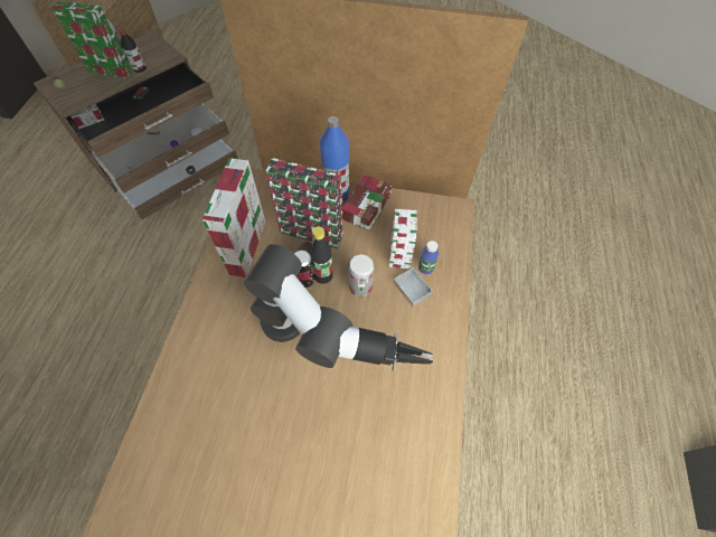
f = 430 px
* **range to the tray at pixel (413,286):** 1.3 metres
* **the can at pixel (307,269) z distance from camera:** 1.2 metres
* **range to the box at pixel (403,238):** 1.2 metres
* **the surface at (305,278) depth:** 1.3 metres
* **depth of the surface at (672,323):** 2.0 metres
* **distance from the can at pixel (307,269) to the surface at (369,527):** 0.7 metres
